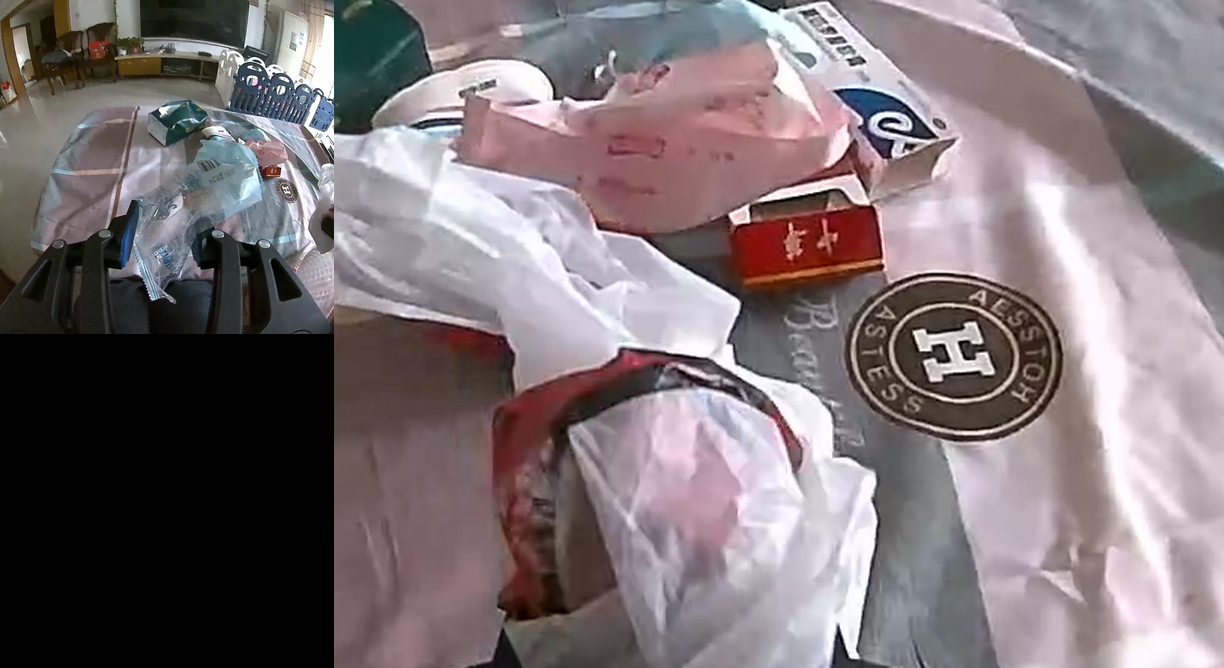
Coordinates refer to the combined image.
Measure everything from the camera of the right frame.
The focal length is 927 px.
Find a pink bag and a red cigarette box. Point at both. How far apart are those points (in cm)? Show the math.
Pink bag: pixel (673, 141), depth: about 31.8 cm
Red cigarette box: pixel (811, 251), depth: about 35.6 cm
Gap in the image plane: about 6.3 cm
Depth gap = 35.6 - 31.8 = 3.8 cm
Total distance = sqrt(gap in the image plane^2 + depth gap^2) = sqrt(6.3^2 + 3.8^2) = 7.4 cm
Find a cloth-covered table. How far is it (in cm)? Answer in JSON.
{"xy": [1214, 232], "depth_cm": 36.1}
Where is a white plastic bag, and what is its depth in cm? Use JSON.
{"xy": [690, 565], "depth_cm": 10.1}
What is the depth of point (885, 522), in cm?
30.2
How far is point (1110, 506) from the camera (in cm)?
29.2
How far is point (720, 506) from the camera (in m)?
0.10
